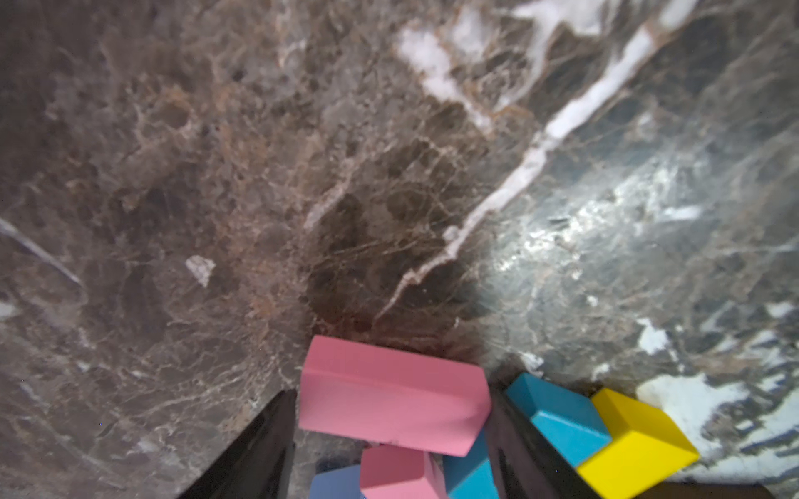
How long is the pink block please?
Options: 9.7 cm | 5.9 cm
5.9 cm
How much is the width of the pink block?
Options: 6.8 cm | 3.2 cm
3.2 cm
